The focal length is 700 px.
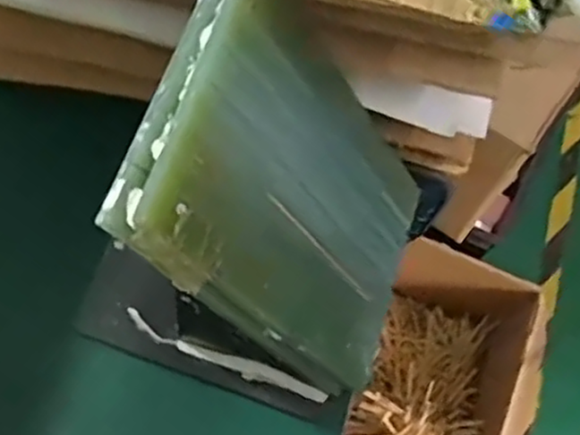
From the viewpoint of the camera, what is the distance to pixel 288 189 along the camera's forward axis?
437mm

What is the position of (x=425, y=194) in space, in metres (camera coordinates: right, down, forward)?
(0.112, -0.016, 0.601)

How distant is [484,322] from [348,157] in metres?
0.86

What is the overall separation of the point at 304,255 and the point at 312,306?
0.118 ft

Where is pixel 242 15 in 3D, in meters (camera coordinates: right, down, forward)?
(-0.028, -0.110, 0.407)

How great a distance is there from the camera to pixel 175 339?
519mm

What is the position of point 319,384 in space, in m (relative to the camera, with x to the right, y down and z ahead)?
(0.021, 0.123, 0.501)

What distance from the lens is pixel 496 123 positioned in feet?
3.05

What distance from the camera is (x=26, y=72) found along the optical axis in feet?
1.85

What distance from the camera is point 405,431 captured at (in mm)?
1082

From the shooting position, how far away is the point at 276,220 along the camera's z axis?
42.8cm

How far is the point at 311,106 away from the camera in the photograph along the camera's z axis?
46.0 cm

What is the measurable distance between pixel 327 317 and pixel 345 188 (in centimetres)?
9.1

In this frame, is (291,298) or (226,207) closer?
(226,207)

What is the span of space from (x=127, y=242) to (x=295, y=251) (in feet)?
0.41

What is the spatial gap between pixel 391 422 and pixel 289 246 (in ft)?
2.46

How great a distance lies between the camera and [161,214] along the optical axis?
35.6cm

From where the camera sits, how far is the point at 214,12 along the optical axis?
40.5cm

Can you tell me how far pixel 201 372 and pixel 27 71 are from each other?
278 mm
